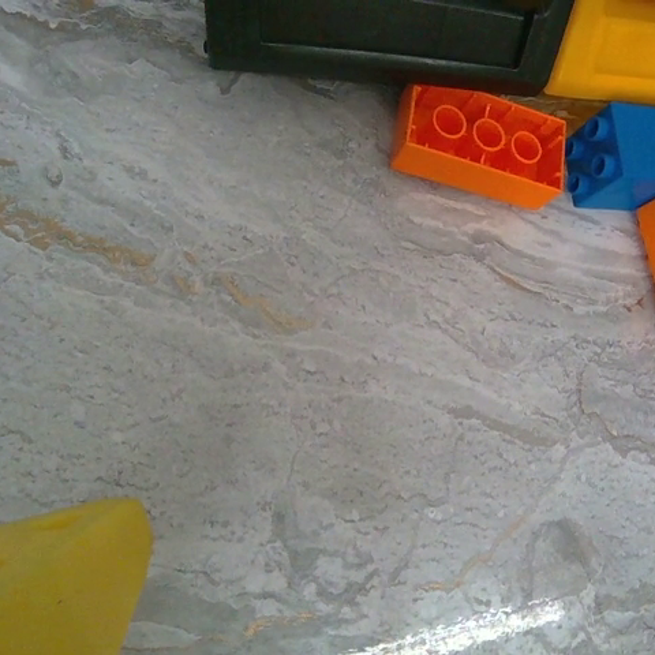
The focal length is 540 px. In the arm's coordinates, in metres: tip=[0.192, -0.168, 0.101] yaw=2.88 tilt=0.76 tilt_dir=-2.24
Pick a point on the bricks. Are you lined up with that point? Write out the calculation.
Bricks: at (479, 134)
Spot straight below the gripper: (318, 496)
Offset right in the image ≈ 0.051 m
Offset up in the image ≈ 0.132 m
Image right, in the arm's axes = (cos(yaw), sin(yaw)) = (cos(2.88), sin(2.88)) = (-0.966, 0.259)
Image up, in the arm's axes = (-sin(yaw), cos(yaw)) = (-0.259, -0.966)
Move = offset right × image right + offset up × image up = 0.051 × (-0.966, 0.259) + 0.132 × (-0.259, -0.966) = (-0.083, -0.114) m
New position = tip + move = (0.192, -0.168) + (-0.083, -0.114) = (0.109, -0.282) m
Distance to move = √((-0.083)² + (-0.114)²) = 0.141 m
Lined up (within 0.02 m)? 0.141 ≥ 0.02, so no
